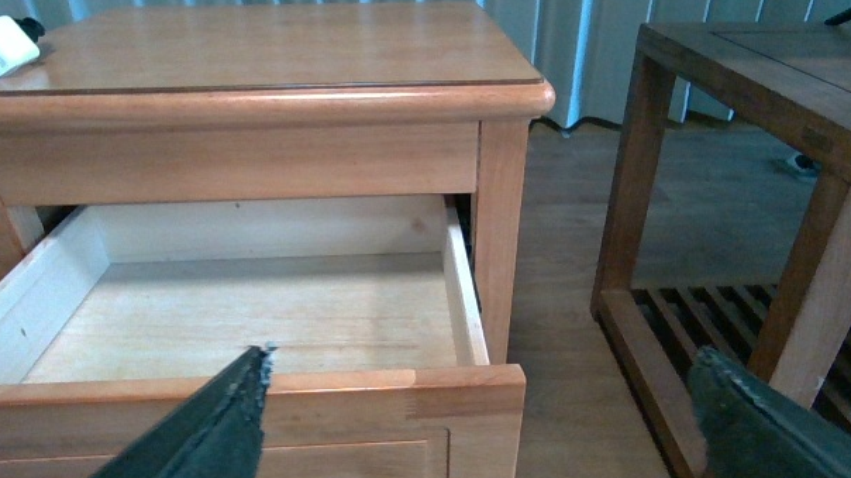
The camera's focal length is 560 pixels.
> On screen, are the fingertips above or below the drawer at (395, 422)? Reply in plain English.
In the image, the fingertips are above the drawer at (395, 422).
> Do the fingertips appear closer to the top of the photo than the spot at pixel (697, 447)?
Yes.
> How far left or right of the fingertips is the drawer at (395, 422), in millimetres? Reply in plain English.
23 millimeters left, roughly.
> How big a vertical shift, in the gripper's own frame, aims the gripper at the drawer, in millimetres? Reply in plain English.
Shift 162 millimeters down to line up.
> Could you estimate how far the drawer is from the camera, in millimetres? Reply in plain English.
Somewhere near 293 millimeters.
